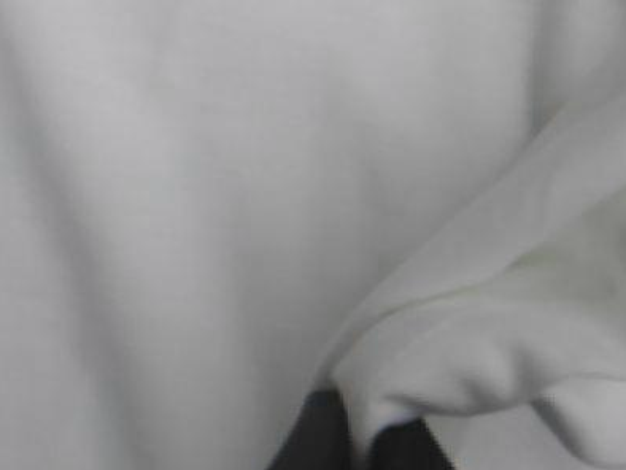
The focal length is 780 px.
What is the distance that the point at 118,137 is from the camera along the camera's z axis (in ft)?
0.528

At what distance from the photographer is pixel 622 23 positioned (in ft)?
0.456

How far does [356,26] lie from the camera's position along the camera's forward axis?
148 millimetres

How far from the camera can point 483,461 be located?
152mm

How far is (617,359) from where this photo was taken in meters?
0.136

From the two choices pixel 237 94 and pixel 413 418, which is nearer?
pixel 413 418

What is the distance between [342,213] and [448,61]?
3.5cm

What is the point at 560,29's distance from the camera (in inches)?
5.53

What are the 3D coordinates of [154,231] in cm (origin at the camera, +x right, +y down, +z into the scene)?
(-3.2, -0.1, 16.3)

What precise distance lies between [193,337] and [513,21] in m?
0.089

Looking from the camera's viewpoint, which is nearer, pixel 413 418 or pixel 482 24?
pixel 413 418

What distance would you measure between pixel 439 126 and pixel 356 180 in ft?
0.062

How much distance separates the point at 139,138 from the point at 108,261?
2.7cm

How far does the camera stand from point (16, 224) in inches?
6.65

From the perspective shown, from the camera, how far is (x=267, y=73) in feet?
0.502

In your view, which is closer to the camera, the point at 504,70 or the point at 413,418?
the point at 413,418

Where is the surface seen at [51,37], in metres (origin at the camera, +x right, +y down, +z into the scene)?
(-0.052, -0.039, 0.160)

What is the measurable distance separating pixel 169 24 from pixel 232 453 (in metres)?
0.089

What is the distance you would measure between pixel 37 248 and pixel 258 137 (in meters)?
0.054

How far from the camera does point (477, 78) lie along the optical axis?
145 millimetres

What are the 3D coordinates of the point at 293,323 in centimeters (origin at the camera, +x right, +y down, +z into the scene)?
(-0.4, 1.8, 16.0)
